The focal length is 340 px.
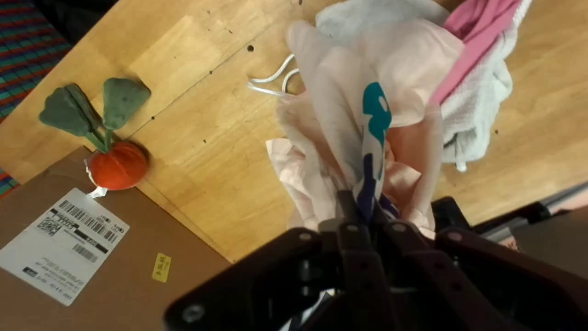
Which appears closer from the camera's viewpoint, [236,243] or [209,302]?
[209,302]

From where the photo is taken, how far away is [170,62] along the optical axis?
48.6 centimetres

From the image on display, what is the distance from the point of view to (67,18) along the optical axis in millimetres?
1241

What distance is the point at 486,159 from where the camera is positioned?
508mm

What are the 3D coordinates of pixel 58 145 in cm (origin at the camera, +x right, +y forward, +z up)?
(-40.9, 58.0, 3.8)

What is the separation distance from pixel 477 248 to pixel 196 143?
49.4 centimetres

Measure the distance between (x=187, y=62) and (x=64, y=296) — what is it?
343 mm

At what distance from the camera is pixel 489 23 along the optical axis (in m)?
0.361

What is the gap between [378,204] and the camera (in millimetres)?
150

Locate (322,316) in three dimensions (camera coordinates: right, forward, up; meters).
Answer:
(0.007, 0.087, -0.038)

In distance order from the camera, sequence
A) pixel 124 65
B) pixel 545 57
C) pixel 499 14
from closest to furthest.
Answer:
pixel 499 14 < pixel 545 57 < pixel 124 65

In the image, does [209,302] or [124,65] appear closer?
[209,302]

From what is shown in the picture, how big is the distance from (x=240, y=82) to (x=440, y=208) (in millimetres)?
377

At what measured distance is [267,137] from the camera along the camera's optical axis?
529mm

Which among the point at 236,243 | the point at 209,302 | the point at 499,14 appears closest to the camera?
the point at 209,302

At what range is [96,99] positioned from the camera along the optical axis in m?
0.527

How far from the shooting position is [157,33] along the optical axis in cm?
46.7

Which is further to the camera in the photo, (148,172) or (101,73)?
(148,172)

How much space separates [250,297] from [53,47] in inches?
55.34

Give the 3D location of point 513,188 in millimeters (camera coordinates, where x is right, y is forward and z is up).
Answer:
(341, 527, -33)

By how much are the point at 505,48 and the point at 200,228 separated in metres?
0.552

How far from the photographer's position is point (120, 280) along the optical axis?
1.583 feet

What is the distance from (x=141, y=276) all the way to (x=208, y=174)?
187 millimetres
